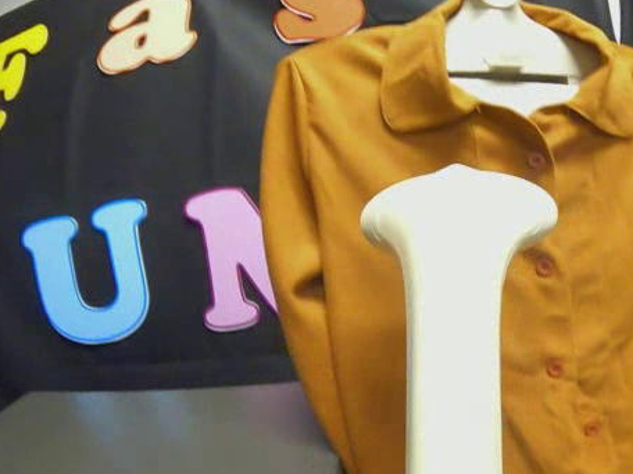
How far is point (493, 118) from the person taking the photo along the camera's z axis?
1.081 ft

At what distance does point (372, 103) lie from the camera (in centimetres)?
35.8

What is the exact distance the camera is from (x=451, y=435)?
4.33 inches

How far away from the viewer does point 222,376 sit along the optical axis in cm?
88.9

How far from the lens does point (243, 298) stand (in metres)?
0.895

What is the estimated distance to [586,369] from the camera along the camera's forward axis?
31.1 cm

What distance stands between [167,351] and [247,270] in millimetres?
257

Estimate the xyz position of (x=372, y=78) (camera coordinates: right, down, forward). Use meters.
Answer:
(0.038, -0.154, 0.362)

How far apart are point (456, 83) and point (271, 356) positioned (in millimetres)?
721

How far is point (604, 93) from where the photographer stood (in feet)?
1.010

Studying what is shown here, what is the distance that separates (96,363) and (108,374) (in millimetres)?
39

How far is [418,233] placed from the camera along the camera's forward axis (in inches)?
6.20

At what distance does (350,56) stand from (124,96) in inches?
27.69

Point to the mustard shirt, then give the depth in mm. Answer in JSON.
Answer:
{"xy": [614, 308], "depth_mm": 314}

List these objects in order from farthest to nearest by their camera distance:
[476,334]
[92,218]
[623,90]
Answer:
[92,218]
[623,90]
[476,334]

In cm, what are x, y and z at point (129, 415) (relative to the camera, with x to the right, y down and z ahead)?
(-23.5, 22.0, 46.6)

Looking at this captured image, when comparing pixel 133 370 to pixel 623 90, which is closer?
pixel 623 90

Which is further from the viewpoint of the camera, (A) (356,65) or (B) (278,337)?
(B) (278,337)
